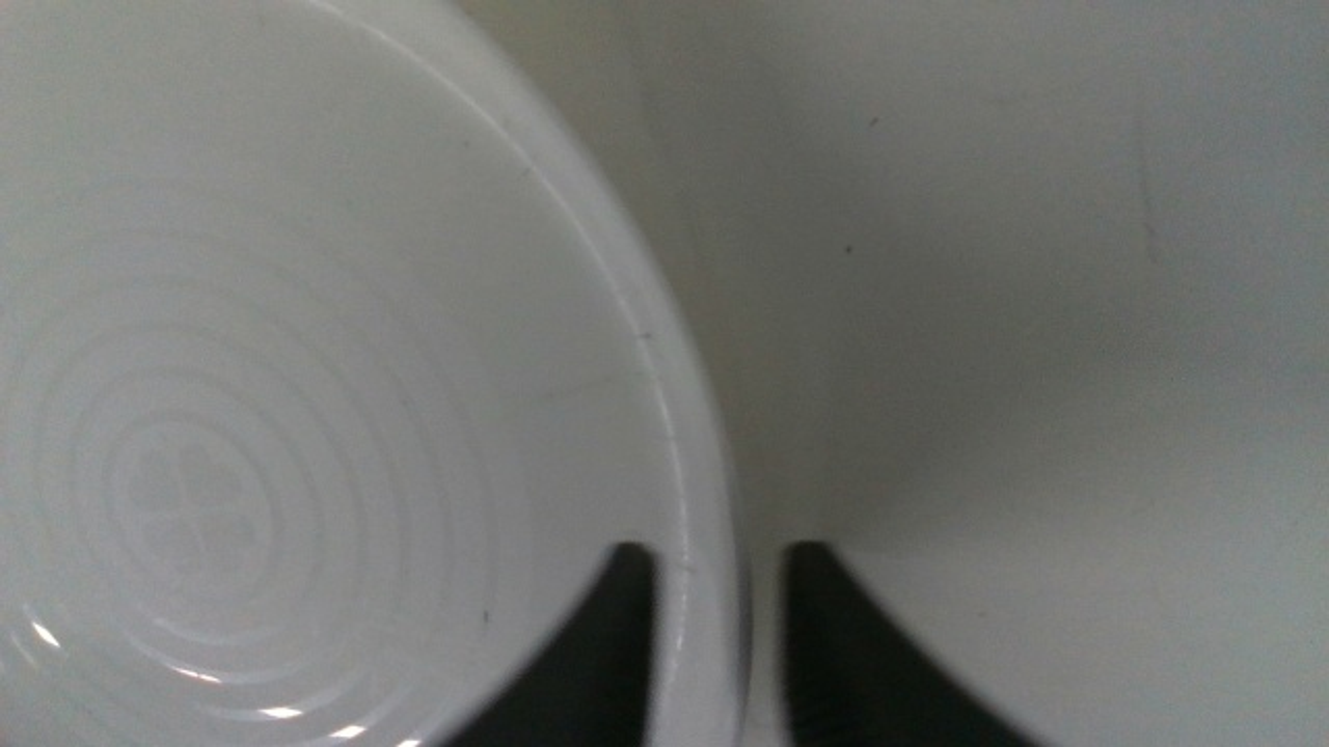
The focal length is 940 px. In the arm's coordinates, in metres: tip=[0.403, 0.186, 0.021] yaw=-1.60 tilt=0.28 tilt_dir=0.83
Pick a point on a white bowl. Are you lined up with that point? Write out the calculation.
White bowl: at (358, 407)
Going straight down, the gripper lands at: (714, 615)
Error right in the picture ≈ -0.051 m
Error up in the picture ≈ 0.027 m
Picture right, in the arm's axes = (cos(yaw), sin(yaw)) = (cos(-1.60), sin(-1.60)) = (-0.029, -1.000)
Picture up, in the arm's axes = (-sin(yaw), cos(yaw)) = (1.000, -0.029)
Move = error right * picture right + error up * picture up = -0.051 * (-0.029, -1.000) + 0.027 * (1.000, -0.029) = (0.028, 0.050) m
New position = tip + move = (0.403, 0.186) + (0.028, 0.050) = (0.431, 0.236) m
Distance to move = sqrt(0.028^2 + 0.050^2) = 0.057 m
Lined up (within 0.02 m)? 0.057 >= 0.02, so no
